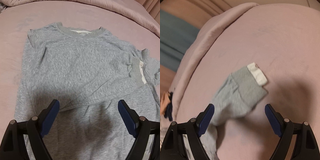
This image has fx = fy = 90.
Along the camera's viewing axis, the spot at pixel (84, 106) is 15 centimetres out.
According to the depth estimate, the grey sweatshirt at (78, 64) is 19 centimetres from the camera.
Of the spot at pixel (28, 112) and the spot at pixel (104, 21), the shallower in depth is the spot at pixel (28, 112).
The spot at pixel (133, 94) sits 18 centimetres from the camera.
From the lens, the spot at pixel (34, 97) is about 14 centimetres away.
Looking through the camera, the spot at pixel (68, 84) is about 17 centimetres away.
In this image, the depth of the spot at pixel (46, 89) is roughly 15 centimetres.
